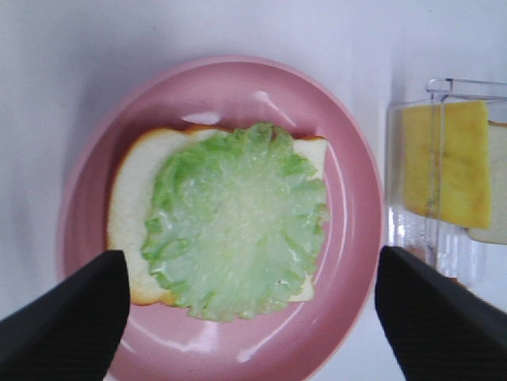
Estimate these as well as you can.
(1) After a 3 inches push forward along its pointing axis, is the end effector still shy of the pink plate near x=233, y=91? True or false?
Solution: True.
